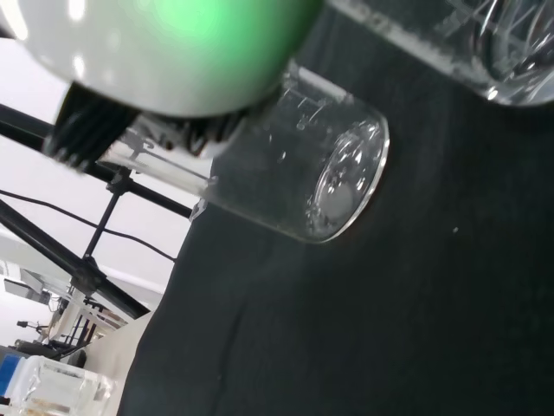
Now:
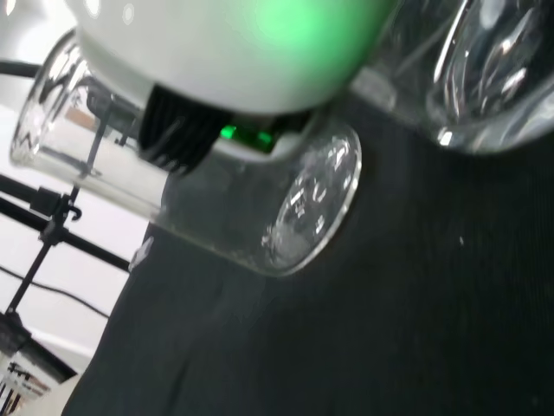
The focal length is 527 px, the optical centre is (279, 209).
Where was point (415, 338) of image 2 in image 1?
[419, 307]
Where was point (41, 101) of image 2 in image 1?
moved
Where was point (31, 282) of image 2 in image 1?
[104, 229]
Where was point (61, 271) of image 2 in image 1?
[130, 218]
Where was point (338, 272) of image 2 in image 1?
[364, 245]
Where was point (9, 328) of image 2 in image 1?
[87, 271]
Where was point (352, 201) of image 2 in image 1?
[381, 178]
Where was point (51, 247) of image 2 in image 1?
[120, 196]
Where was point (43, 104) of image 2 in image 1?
moved
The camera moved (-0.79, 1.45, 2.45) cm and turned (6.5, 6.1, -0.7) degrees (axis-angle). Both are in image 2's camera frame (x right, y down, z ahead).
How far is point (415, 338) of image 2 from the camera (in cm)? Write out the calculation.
Same point in image 1: (419, 307)
Lens distortion: small
Without the rotation = (419, 307) rotated by (-6.5, -6.1, 0.7) degrees = (362, 369)
Parallax in x = 362 - 415 = -53 px
Pixels from centre = 362 - 279 = 83 px
Depth = (focal length * move right - pixels from centre * move ahead) / parallax = (527 * (-0.79) - 83 * 2.45) / (-53) = (-416.33 - 203.35) / (-53) = -619.68 / (-53) = 11.7 cm
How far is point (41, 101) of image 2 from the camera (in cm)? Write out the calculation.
Same point in image 1: it moved, so can't triangulate
Depth: about 14.8 cm
